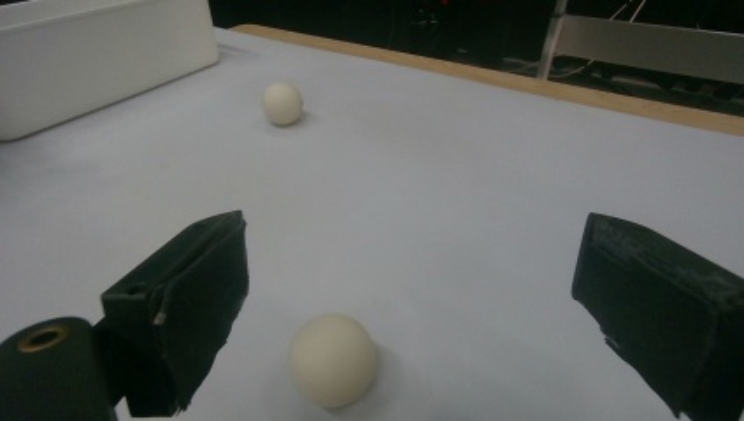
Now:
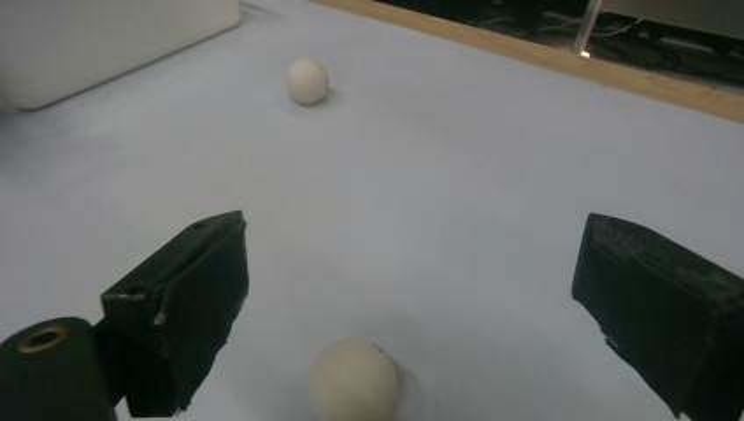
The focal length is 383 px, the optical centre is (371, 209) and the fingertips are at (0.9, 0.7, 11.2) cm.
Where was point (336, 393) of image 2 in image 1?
[315, 365]
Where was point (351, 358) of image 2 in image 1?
[330, 332]
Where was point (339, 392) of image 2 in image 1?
[319, 363]
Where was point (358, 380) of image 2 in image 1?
[337, 351]
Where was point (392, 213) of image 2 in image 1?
[370, 214]
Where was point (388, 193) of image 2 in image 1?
[366, 198]
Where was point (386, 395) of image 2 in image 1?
[365, 367]
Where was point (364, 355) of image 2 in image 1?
[343, 327]
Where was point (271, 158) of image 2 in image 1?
[250, 172]
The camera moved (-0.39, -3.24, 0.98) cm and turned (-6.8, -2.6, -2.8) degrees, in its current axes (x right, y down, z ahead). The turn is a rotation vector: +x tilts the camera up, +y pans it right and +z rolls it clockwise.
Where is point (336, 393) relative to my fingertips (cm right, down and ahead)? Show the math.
Match in image 1: (315, 365)
Lens distortion: small
With the camera's turn undone = (315, 365) rotated by (6.8, 2.6, 2.8) degrees = (328, 311)
Disparity in y = 311 - 393 = -82 px
Pixels from centre = 311 - 209 = 102 px
Depth = (focal length * move down - pixels from centre * move ahead) / disparity = (383 * (-3.24) - 102 * 0.98) / (-82) = (-1240.92 - 99.96) / (-82) = -1340.88 / (-82) = 16.4 cm
Right of the camera = (x - centre x) * depth / focal length = (336 - 371) * 16.4 / 383 = -1.5 cm
Down from the camera = (y - centre y) * depth / focal length = (393 - 209) * 16.4 / 383 = 7.9 cm
From the fingertips = (right, down, depth) - fingertips = (-1.5, 7.9, 16.4) - (0.9, 0.7, 11.2) = (-2.4, 7.2, 5.2) cm
Would the fingertips close on that exact spot? no
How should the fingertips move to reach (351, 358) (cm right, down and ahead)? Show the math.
Match in image 1: (330, 332)
Lens distortion: small
With the camera's turn undone = (330, 332) rotated by (6.8, 2.6, 2.8) degrees = (344, 281)
Disparity in y = 281 - 358 = -77 px
Pixels from centre = 281 - 209 = 72 px
Depth = (focal length * move down - pixels from centre * move ahead) / disparity = (383 * (-3.24) - 72 * 0.98) / (-77) = (-1240.92 - 70.56) / (-77) = -1311.48 / (-77) = 17.0 cm
Right of the camera = (x - centre x) * depth / focal length = (351 - 371) * 17.0 / 383 = -0.9 cm
Down from the camera = (y - centre y) * depth / focal length = (358 - 209) * 17.0 / 383 = 6.6 cm
From the fingertips = (right, down, depth) - fingertips = (-0.9, 6.6, 17.0) - (0.9, 0.7, 11.2) = (-1.8, 5.9, 5.8) cm
Would the fingertips close on that exact spot? no
